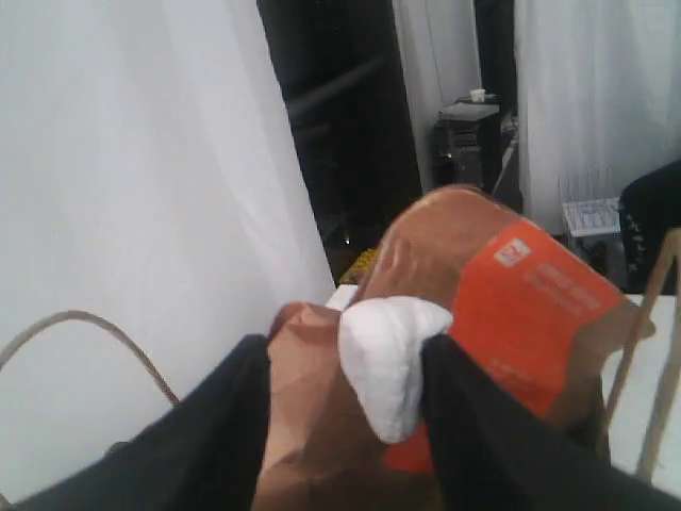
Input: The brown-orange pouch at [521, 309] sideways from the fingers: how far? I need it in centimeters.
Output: 5 cm to the right
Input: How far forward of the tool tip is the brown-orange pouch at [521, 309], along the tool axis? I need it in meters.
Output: 0.04 m
